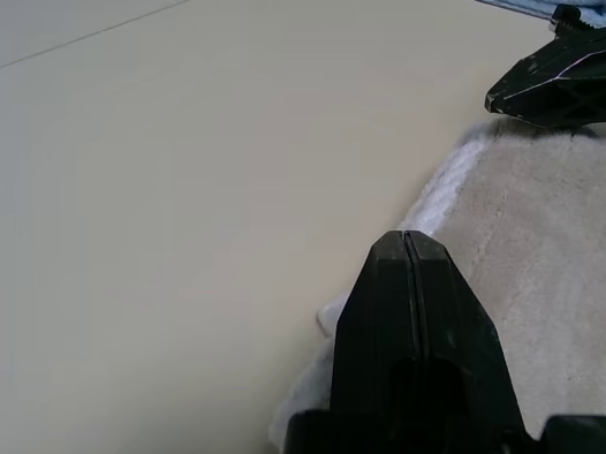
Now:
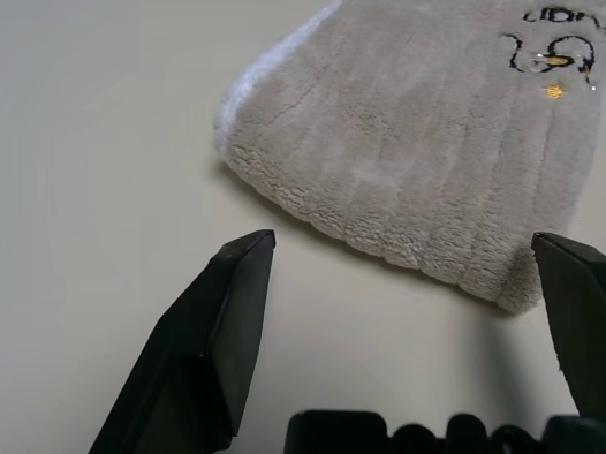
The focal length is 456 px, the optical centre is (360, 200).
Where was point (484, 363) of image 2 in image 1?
out of view
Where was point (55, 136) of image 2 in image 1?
[61, 355]
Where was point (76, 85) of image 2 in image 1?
[97, 271]
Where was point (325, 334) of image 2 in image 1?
out of view
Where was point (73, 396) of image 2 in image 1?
out of view
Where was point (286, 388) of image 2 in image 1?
out of view
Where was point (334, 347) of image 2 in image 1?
out of view
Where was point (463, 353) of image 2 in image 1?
out of view
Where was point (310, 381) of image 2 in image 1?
out of view
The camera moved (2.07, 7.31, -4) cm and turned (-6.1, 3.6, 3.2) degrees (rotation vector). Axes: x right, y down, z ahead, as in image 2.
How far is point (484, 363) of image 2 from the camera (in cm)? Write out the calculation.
Match in image 1: out of view, so can't triangulate
Depth by eye ≈ 14.3 cm
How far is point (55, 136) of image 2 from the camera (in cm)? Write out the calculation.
Match in image 1: (61, 355)
Lens distortion: small
With the camera's turn undone = (61, 355) rotated by (6.1, -3.6, -3.2) degrees = (37, 325)
Disparity in y = 325 - 136 = 189 px
Pixels from centre = 325 - 200 = 125 px
Depth = (focal length · move down - pixels from centre · move ahead) / disparity = (456 · 7.31 - 125 · (-4)) / 189 = (3333.36 - (-500)) / 189 = 3833.36 / 189 = 20.3 cm
